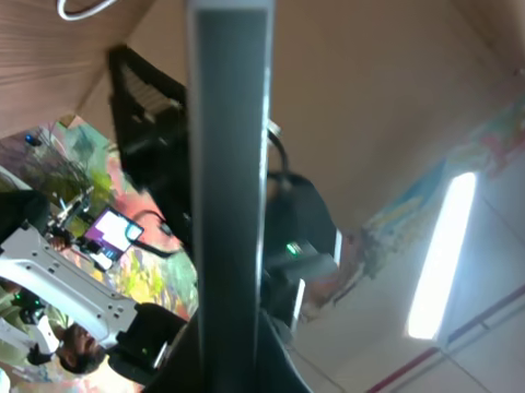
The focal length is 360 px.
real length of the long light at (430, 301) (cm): 102
